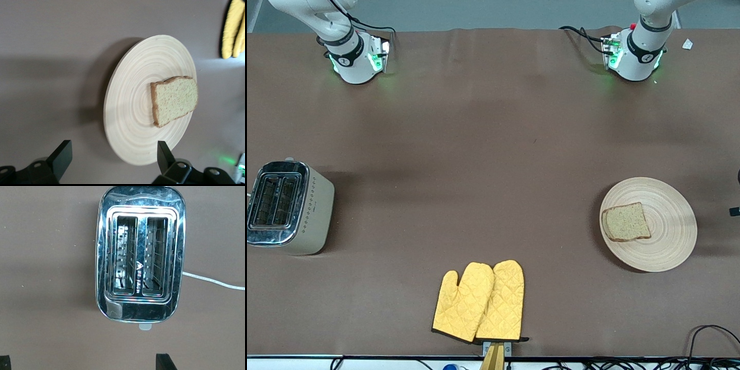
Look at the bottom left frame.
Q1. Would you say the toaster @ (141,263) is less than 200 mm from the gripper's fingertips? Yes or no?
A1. no

